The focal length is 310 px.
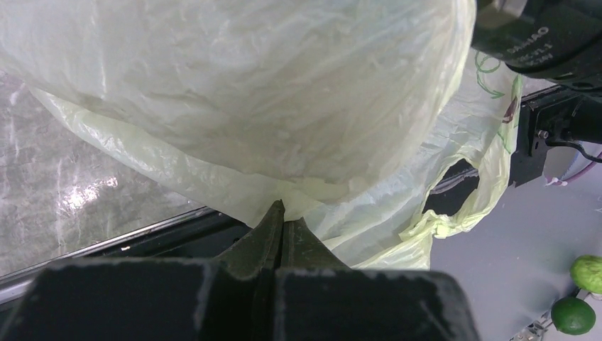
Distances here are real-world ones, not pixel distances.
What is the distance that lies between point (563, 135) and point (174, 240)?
53.6cm

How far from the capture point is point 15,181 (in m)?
0.191

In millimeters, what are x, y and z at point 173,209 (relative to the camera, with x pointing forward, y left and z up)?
(240, 99, -29)

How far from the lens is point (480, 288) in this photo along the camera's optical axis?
50.3 cm

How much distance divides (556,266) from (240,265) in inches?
30.83

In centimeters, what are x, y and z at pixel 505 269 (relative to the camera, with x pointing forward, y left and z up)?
(52.3, -35.5, -16.8)

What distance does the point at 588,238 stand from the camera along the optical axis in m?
0.647

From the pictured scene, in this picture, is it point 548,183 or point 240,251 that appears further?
point 548,183

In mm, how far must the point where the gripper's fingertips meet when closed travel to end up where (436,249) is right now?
331

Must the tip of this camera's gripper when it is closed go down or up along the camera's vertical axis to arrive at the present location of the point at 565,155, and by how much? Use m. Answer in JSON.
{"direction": "up", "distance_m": 0.045}

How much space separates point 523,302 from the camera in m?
0.602

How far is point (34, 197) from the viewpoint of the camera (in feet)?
0.648

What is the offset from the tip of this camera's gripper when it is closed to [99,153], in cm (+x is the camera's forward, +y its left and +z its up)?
(5.7, 13.0, 3.1)

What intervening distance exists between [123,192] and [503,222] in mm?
508

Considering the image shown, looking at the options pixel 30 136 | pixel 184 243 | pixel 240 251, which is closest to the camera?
pixel 240 251

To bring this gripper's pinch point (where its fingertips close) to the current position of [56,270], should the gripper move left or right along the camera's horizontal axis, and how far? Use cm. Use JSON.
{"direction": "left", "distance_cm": 2.1}

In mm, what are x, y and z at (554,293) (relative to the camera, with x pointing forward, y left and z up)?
(661, -556, -263)

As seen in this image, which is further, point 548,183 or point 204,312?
point 548,183

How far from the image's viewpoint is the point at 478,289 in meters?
0.501

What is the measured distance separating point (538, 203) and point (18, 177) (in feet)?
2.120

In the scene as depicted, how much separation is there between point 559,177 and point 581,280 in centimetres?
30.1

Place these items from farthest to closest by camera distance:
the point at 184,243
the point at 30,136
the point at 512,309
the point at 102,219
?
1. the point at 512,309
2. the point at 184,243
3. the point at 102,219
4. the point at 30,136

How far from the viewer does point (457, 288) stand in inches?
1.30

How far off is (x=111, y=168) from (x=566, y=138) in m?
0.574

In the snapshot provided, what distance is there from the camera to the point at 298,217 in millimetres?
120

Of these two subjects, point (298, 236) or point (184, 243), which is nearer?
point (298, 236)

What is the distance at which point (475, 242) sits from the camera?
1.471 ft
